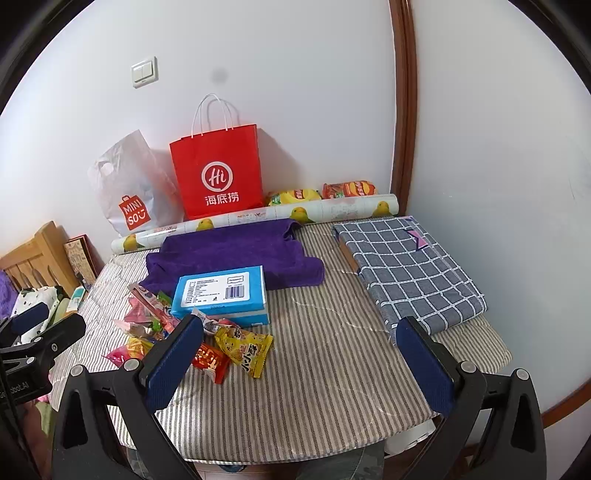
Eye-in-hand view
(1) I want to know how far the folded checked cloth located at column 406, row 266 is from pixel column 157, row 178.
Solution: 65.3cm
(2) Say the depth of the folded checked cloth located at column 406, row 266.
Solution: 42.6cm
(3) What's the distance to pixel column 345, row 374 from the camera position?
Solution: 28.1cm
